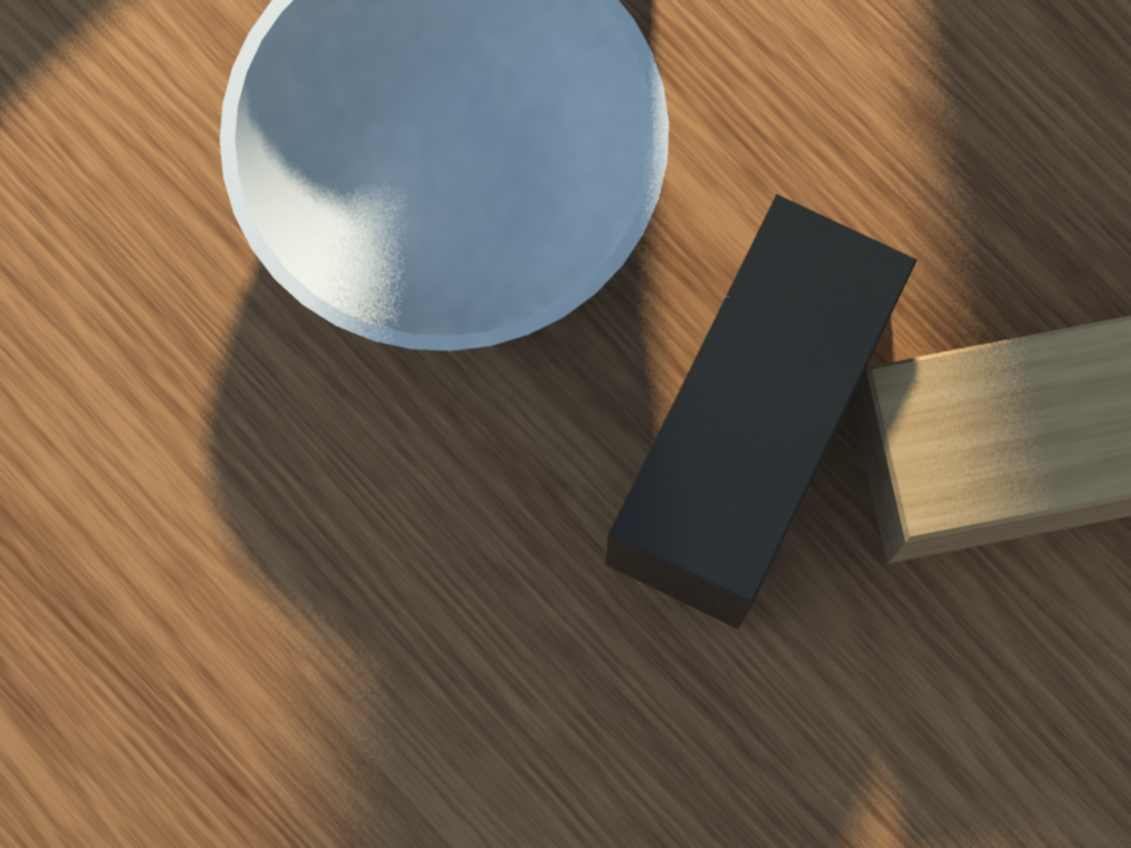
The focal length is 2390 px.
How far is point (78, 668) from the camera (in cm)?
48.7
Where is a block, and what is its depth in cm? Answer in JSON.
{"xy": [757, 411], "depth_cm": 45.5}
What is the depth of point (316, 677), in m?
0.486
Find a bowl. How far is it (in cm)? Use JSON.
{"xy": [444, 159], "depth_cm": 50.4}
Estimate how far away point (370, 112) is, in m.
0.506
